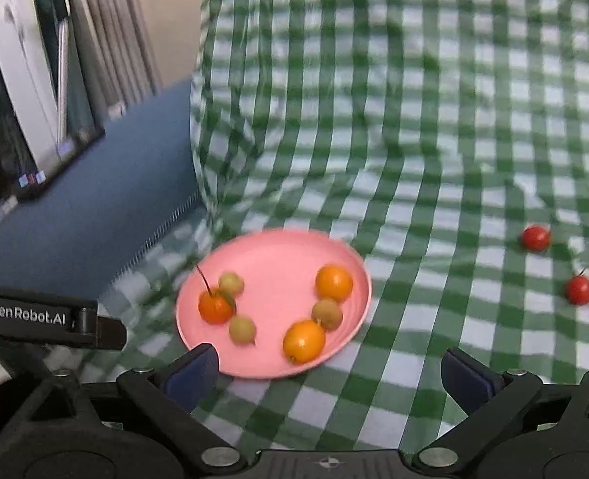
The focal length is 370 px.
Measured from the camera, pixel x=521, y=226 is 40.0 cm away.
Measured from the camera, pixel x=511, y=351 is 28.0 cm away.
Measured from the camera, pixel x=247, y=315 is 37.0 cm away.
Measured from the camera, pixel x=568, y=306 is 29.9 cm away.
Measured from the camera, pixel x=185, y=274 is 42.3 cm away.
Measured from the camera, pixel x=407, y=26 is 53.3 cm away.
